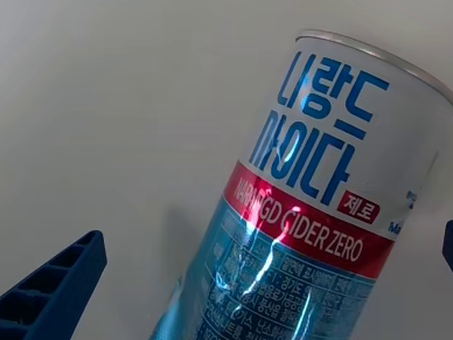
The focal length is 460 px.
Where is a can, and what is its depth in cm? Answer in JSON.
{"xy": [293, 258], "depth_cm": 10.8}
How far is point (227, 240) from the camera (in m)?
0.113
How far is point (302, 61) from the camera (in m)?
0.116
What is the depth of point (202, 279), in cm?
11.4
